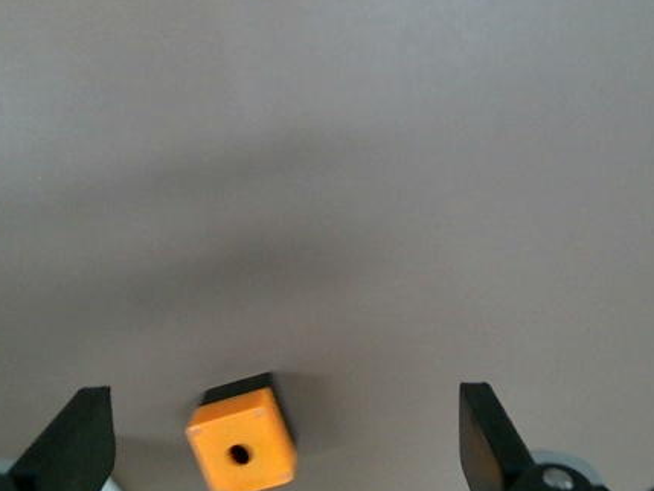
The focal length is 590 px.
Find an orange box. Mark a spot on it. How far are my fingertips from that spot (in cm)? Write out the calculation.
Where the fingertips would meet: pixel (286, 394), depth ≈ 16.4 cm
Orange box: pixel (238, 432), depth ≈ 51.8 cm
Forward = object depth - fingertip depth = 51.8 - 16.4 = 35.4 cm
Right of the fingertips ≈ -6.6 cm
Down from the fingertips ≈ 16.3 cm
Straight-line distance = sqrt(forward^2 + right^2 + down^2) = sqrt(35.4^2 + (-6.6)^2 + 16.3^2) = 39.5 cm
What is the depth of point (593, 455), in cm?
57.2
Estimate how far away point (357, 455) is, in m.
0.584
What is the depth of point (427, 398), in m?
0.569
